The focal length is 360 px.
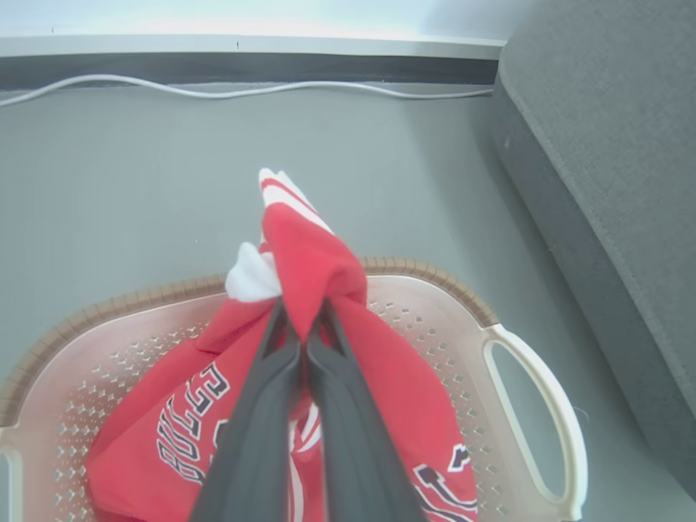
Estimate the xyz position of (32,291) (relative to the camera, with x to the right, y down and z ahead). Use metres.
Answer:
(-0.313, 0.030, 0.313)

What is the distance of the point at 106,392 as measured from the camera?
0.236m

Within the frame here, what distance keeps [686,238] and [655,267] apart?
0.032 metres

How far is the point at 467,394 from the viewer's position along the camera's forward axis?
0.257 m

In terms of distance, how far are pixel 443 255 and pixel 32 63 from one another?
1.856 feet

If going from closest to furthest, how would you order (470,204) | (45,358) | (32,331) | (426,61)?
(45,358)
(32,331)
(470,204)
(426,61)

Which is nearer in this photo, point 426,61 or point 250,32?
point 250,32

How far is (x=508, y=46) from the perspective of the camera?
1.383 feet

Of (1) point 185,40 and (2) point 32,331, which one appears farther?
(1) point 185,40

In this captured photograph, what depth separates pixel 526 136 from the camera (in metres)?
0.412

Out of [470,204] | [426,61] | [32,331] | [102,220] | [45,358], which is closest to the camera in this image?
[45,358]

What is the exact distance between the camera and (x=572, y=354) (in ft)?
1.494

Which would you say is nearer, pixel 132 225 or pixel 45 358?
pixel 45 358

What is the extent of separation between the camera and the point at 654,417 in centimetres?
32.4

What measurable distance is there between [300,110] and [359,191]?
15.3 centimetres

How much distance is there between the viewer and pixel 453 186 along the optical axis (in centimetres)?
52.7

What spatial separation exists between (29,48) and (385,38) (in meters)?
0.460

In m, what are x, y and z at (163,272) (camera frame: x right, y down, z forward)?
(-0.195, 0.012, 0.358)

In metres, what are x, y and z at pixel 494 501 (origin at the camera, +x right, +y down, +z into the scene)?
(0.100, 0.163, 0.236)

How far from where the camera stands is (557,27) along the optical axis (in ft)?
1.208

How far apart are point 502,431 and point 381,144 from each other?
0.406 m

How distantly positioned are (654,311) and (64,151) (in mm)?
624

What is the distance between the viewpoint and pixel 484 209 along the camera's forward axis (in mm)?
520
